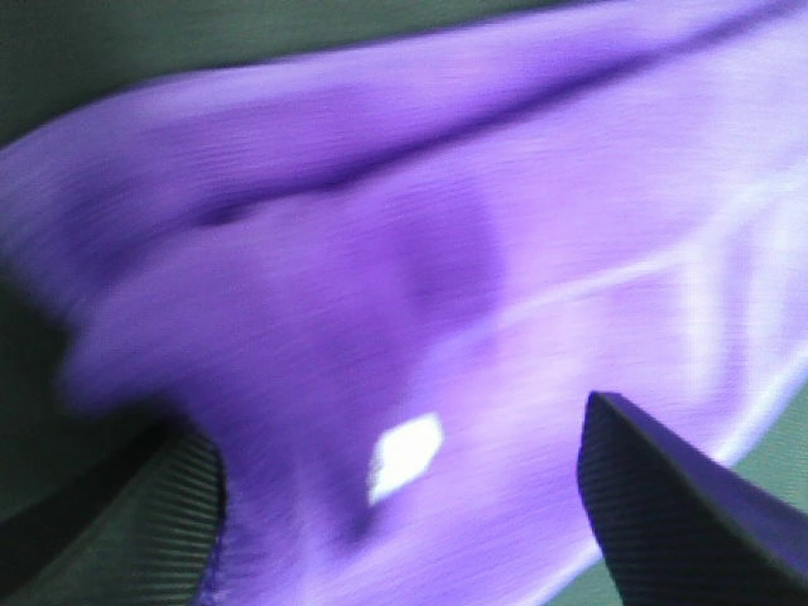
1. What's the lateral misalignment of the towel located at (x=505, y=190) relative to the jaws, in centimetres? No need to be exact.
2 centimetres right.
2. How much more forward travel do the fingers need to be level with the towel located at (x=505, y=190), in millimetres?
33 millimetres.
